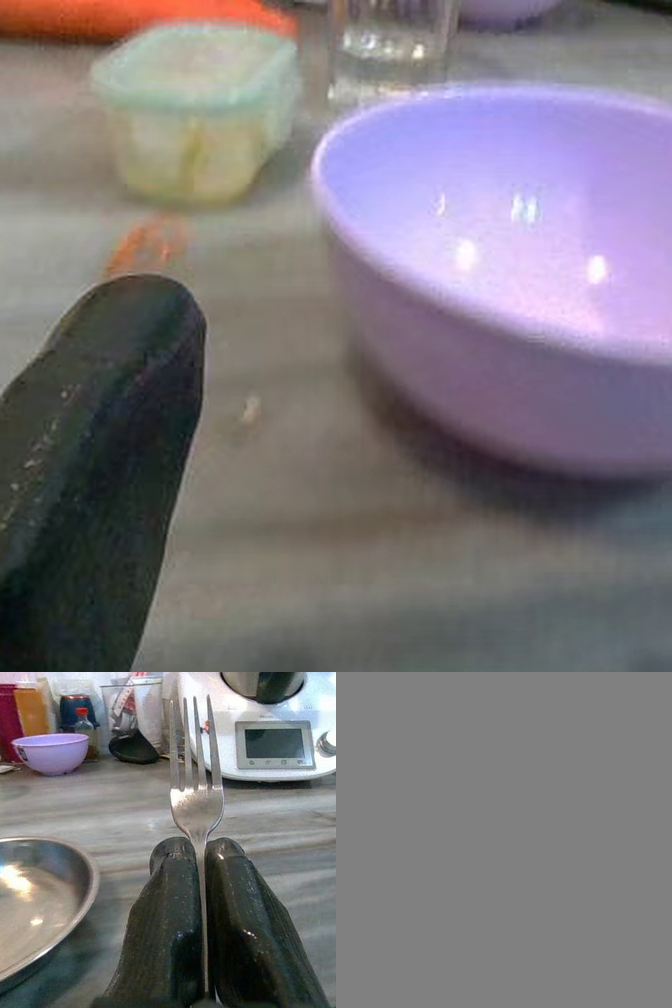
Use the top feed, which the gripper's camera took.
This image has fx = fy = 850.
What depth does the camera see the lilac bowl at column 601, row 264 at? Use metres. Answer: Its depth is about 0.253 m.
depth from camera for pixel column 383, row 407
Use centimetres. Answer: Estimated at 22.9 cm.
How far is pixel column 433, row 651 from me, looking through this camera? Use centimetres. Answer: Approximately 17.1 cm.
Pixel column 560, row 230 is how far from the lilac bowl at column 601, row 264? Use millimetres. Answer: It comes to 17 mm.
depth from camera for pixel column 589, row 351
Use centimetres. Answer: It's roughly 15.0 cm from the lens.
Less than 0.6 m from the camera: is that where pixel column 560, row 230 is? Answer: Yes
